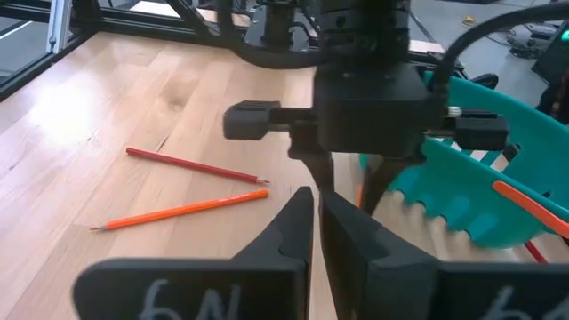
Q: how much do we translate the arm in the plane normal to the approach direction to target the pencil at x=161, y=214
A: left by 13.3 centimeters, down by 9.6 centimeters
Q: Is the teal basket at x=507, y=204 on the left or right of the gripper as seen in the photo?
A: right
Q: Along the approach vector, what's the offset from the TCP to the teal basket at x=507, y=204?
A: 12.9 centimeters
Q: Give the along-axis distance from the fingertip plane to the pencil at x=161, y=214.
A: 15.3 centimeters
